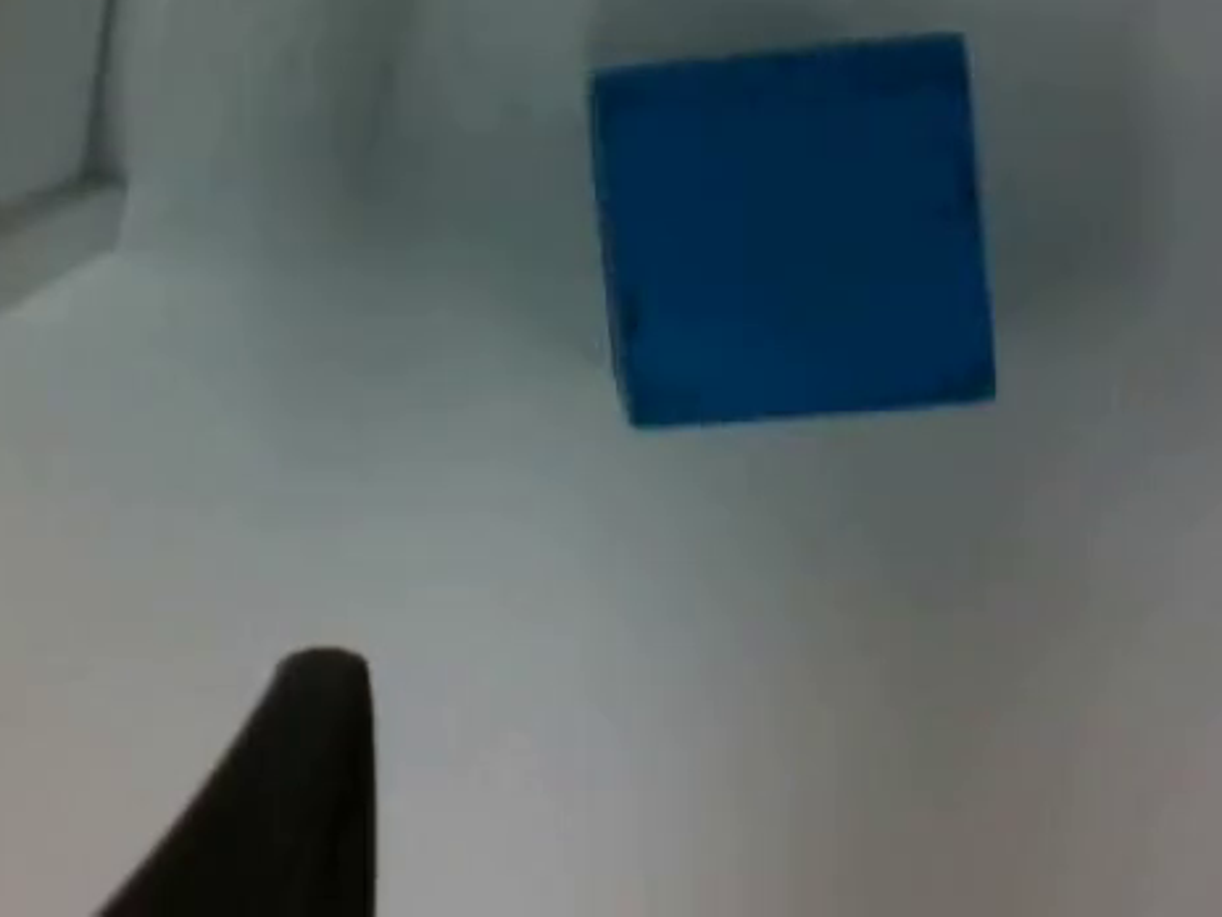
estimated width of the blue block located at [791, 230]	5 centimetres
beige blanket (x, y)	Not in the image
